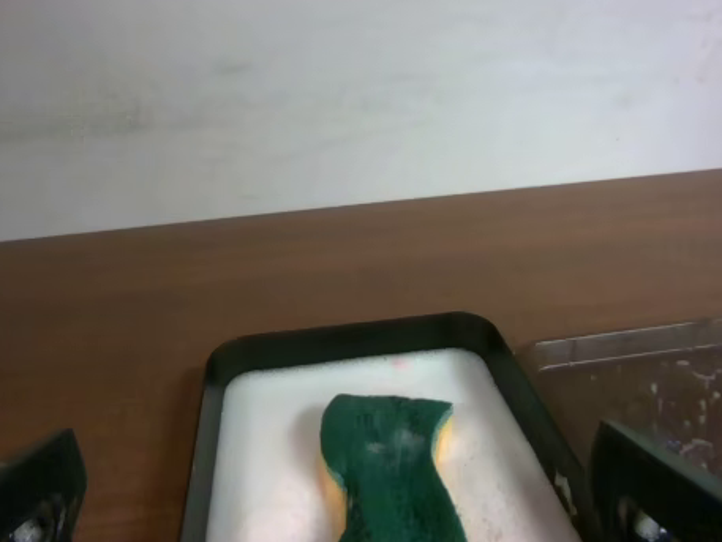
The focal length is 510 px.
Is pixel (229, 283) more in the foreground than pixel (706, 97)? Return JSON.
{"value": true}
Is pixel (368, 345) more in the foreground than pixel (441, 248)? Return JSON.
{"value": true}
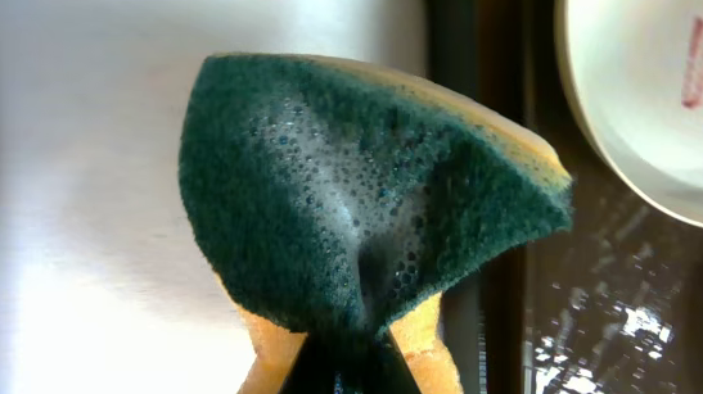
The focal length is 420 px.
Is pixel (562, 113) more in the foreground than pixel (375, 322)? Return JSON.
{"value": false}
Is pixel (112, 339) more in the foreground than pixel (431, 104)? Return JSON.
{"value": false}
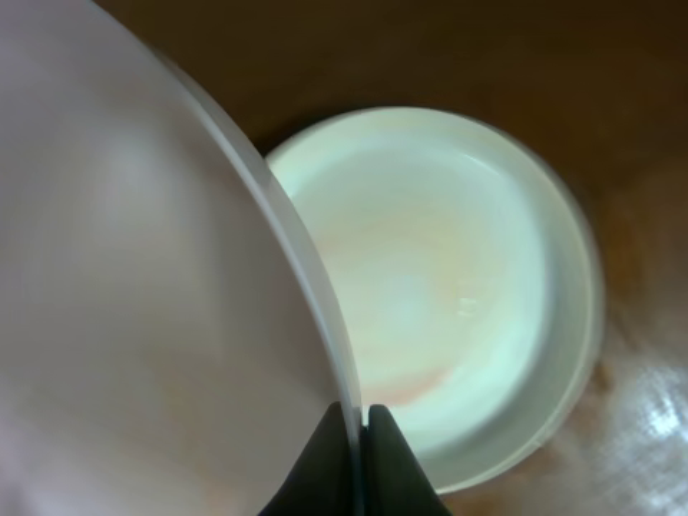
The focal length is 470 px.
Is pixel (380, 472) more in the foreground than pixel (252, 32)? Return JSON.
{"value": true}
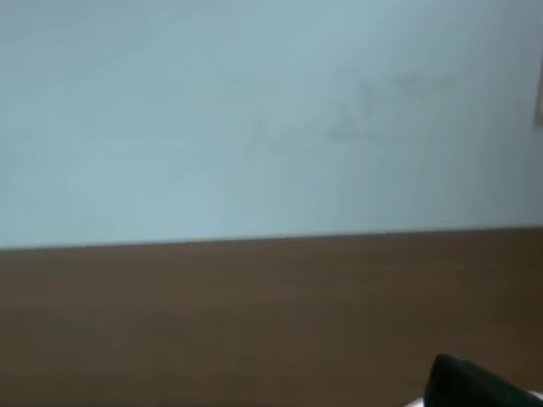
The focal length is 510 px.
Is pixel (537, 303) more in the foreground than pixel (105, 370)? Return JSON.
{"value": false}
